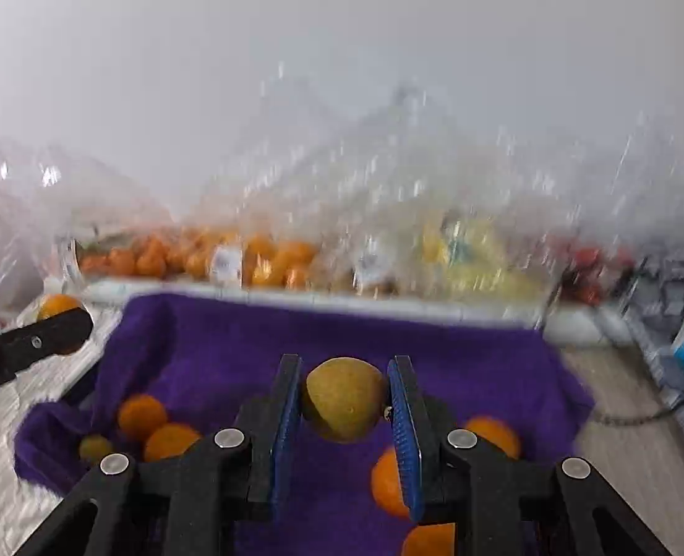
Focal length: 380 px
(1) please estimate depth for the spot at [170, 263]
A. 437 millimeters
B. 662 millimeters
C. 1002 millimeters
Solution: A.
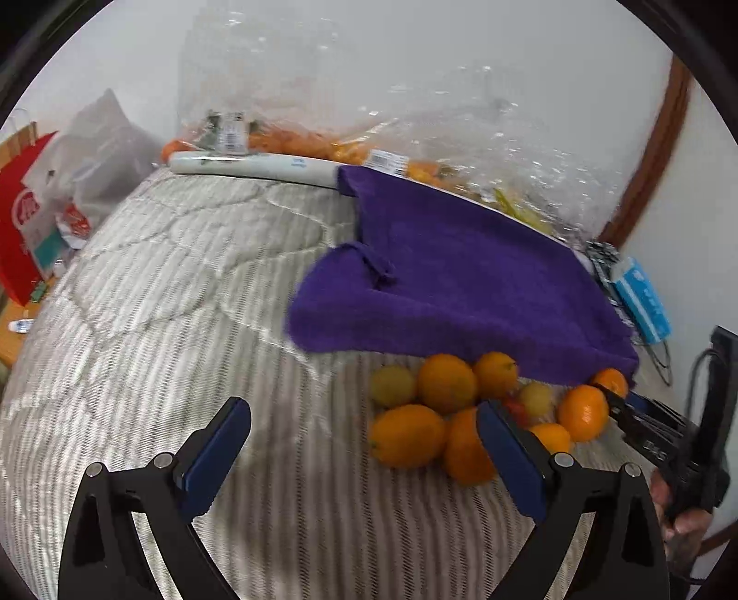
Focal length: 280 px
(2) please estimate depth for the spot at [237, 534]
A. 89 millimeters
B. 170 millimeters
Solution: A.
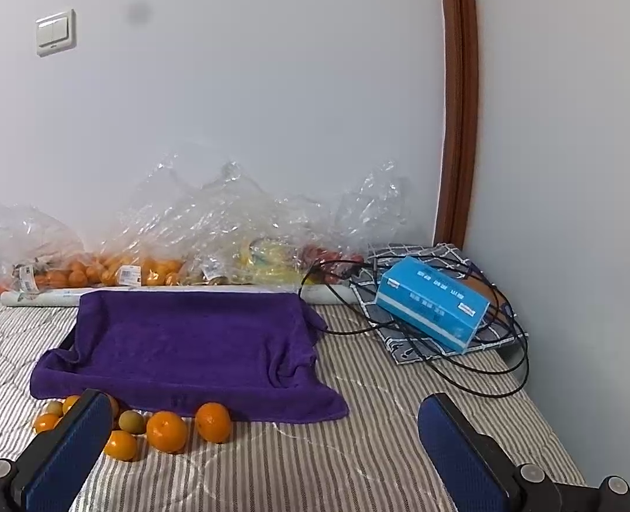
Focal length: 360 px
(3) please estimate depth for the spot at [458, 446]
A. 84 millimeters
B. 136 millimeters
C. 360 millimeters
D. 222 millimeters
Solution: A.
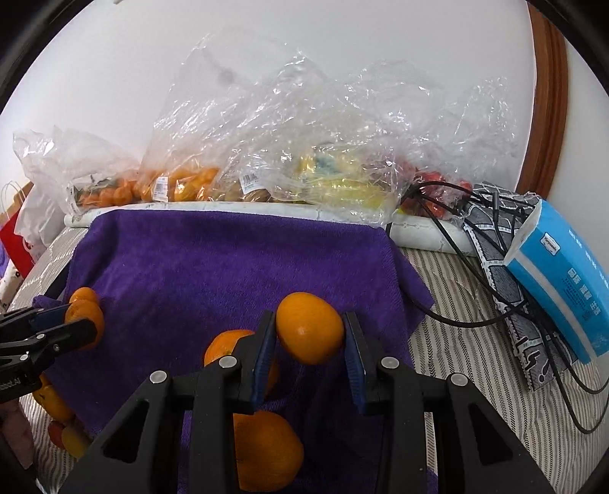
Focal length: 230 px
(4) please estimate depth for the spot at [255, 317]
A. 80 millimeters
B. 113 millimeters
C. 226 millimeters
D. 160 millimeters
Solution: D.
